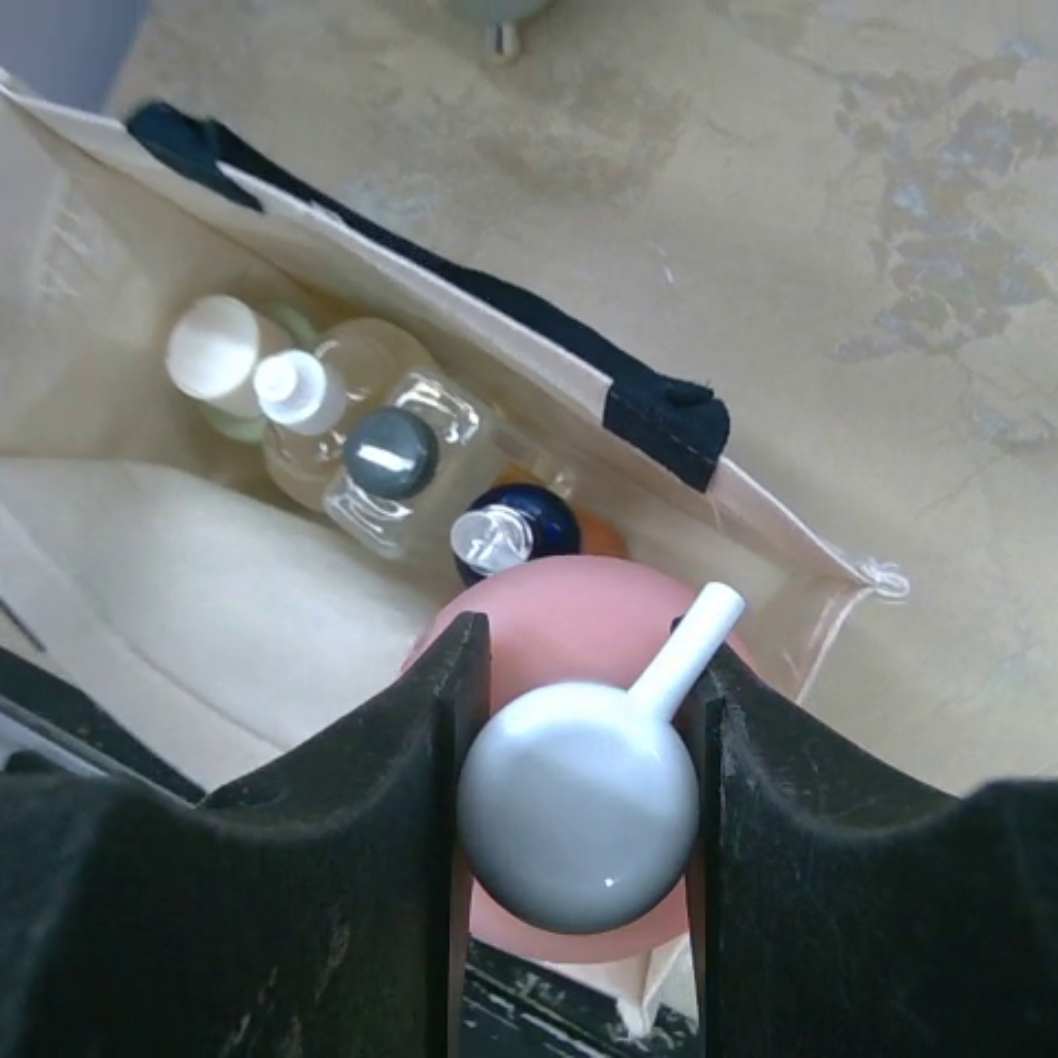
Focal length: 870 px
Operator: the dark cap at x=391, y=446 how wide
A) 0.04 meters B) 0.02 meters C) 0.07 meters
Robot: A
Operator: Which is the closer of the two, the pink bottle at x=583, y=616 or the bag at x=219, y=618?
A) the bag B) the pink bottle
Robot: B
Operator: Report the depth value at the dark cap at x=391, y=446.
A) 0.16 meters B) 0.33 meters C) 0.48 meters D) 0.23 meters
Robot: B
